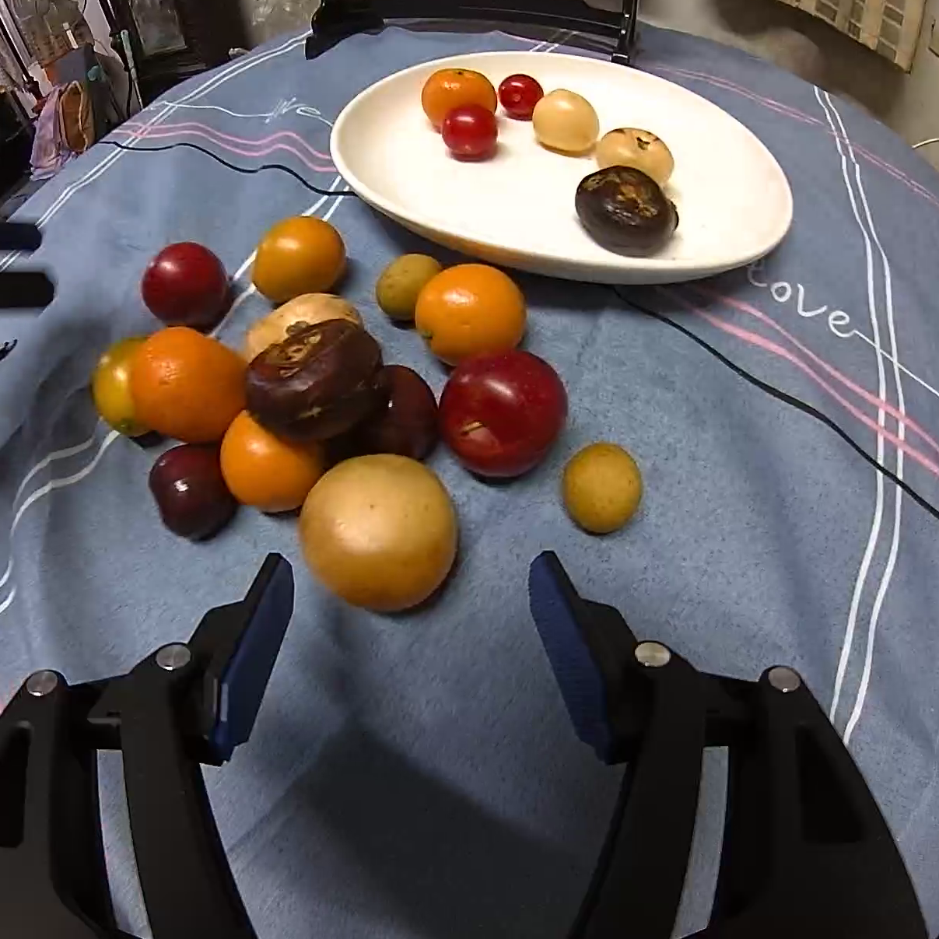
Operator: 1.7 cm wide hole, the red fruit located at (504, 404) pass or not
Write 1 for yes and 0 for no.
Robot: 0
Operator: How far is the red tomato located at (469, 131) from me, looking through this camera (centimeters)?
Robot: 21.6 cm
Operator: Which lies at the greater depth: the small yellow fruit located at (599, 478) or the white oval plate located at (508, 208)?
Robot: The white oval plate
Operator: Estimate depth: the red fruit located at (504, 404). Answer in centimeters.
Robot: 13.2 cm
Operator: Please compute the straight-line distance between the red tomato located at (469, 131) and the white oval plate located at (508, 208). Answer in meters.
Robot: 0.055 m
